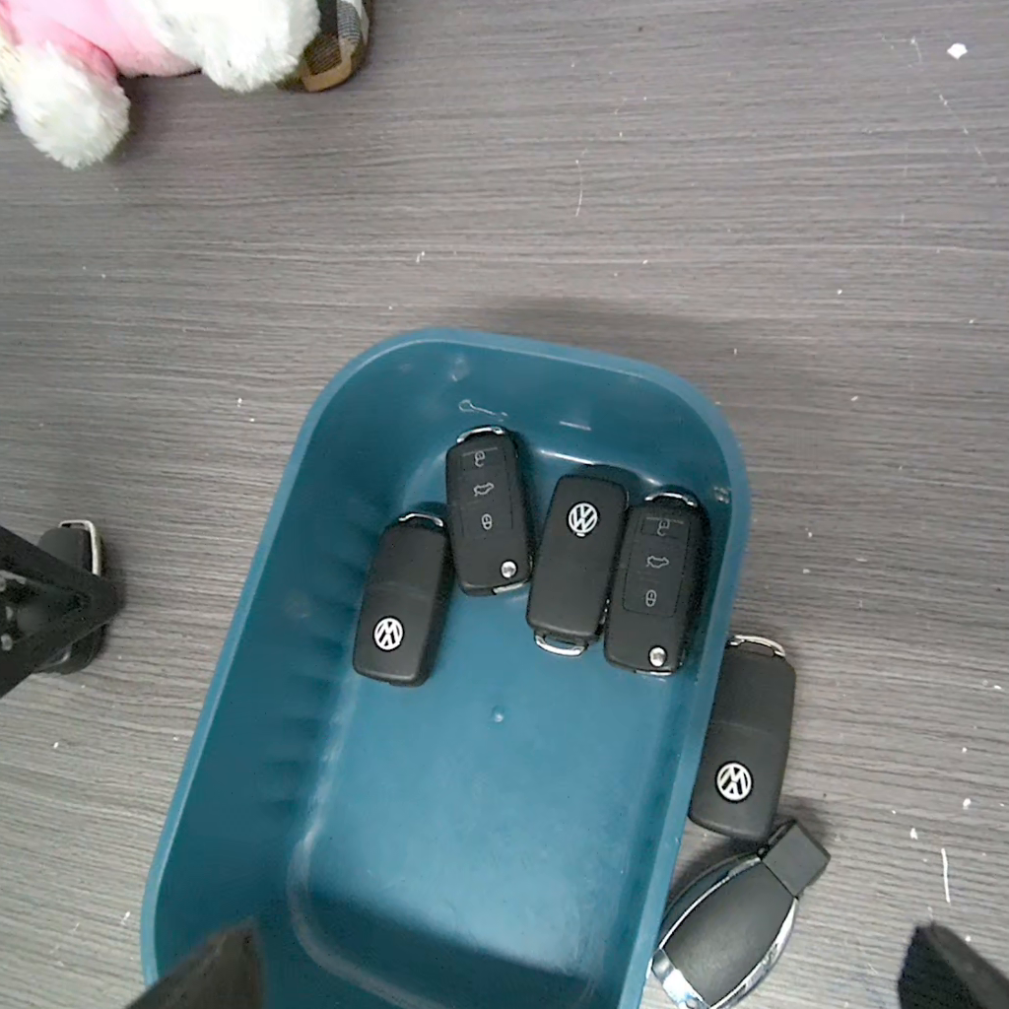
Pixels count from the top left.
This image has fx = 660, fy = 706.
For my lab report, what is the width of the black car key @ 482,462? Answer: 1.2 inches
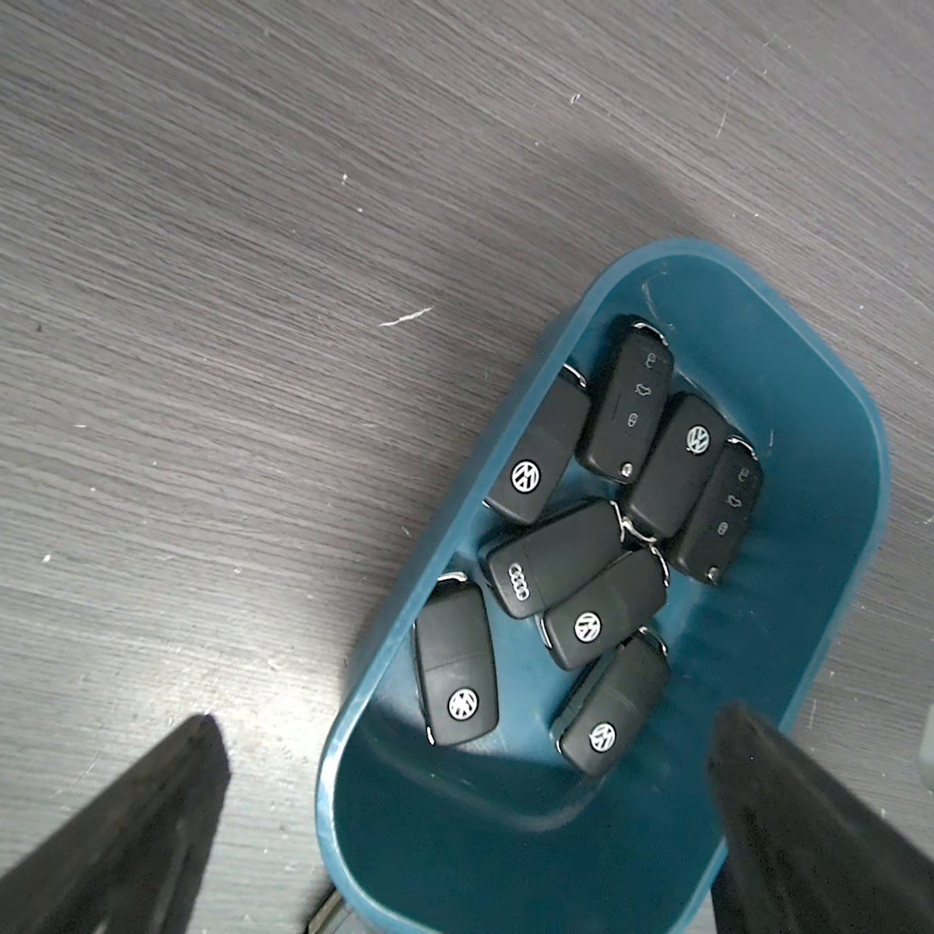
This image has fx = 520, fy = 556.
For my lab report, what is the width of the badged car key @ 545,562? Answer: 1.2 inches
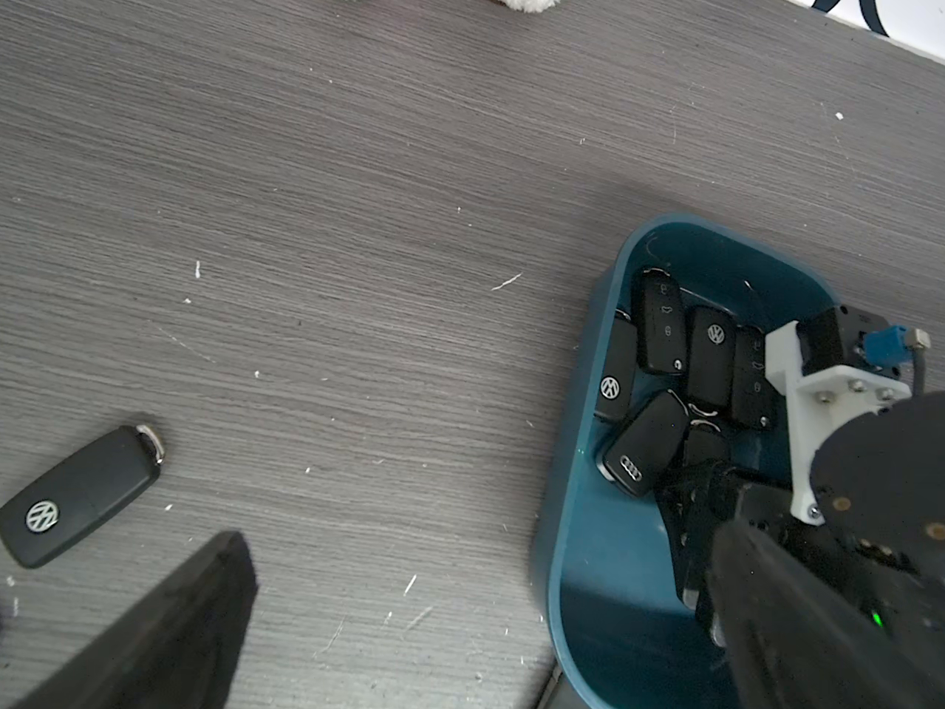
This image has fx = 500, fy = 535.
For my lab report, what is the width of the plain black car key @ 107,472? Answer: 1.3 inches
